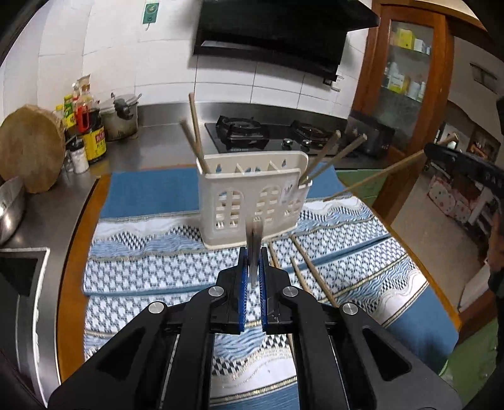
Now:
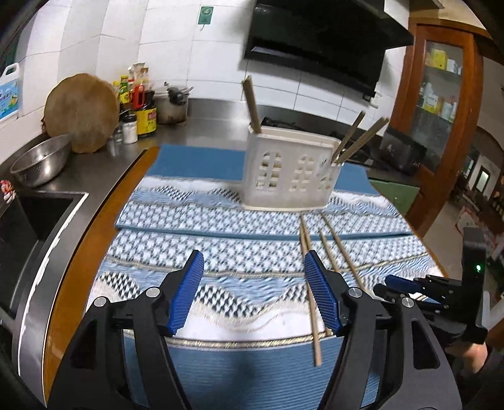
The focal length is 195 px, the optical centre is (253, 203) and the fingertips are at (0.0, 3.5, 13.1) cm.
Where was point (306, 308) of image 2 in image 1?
[287, 352]
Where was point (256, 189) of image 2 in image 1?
[216, 229]
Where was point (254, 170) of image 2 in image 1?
[211, 212]
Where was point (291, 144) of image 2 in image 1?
[249, 178]
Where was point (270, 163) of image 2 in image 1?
[227, 202]
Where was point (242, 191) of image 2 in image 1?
[201, 227]
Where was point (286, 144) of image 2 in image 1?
[243, 180]
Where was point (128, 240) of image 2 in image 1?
[100, 308]
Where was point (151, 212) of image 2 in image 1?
[113, 271]
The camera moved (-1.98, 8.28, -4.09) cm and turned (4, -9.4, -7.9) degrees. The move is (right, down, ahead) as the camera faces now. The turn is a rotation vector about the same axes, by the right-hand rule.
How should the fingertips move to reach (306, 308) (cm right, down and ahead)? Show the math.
Same point in image 1: (287, 352)
Lens distortion: too large to triangulate
Depth by eye ≈ 22.0 cm
Right of the camera ≈ 6.8 cm
Down from the camera ≈ 13.6 cm
From the fingertips = (right, down, depth) − fingertips = (6.8, 13.6, 22.0) − (0.0, 3.5, 13.1) = (6.8, 10.1, 8.9) cm
Is that point where the fingertips would close? no
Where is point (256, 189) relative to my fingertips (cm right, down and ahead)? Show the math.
Same point in image 1: (216, 229)
Lens distortion: small
With the camera's turn undone = (216, 229) rotated by (-4, 9.4, 7.9) degrees = (244, 239)
Disparity in y = 239 − 189 = 50 px
Pixels from centre = 239 − 203 = 36 px
Depth = (focal length × move down − pixels from centre × move ahead) ÷ disparity = (195 × 8.28 − 36 × (-4.09)) ÷ 50 = (1614.6 − (-147.24)) ÷ 50 = 1761.84 ÷ 50 = 35.2 cm
Right of the camera ≈ 0.4 cm
Down from the camera ≈ -2.6 cm
From the fingertips = (right, down, depth) − fingertips = (0.4, -2.6, 35.2) − (0.0, 3.5, 13.1) = (0.4, -6.1, 22.1) cm
Is that point where the fingertips would close? no
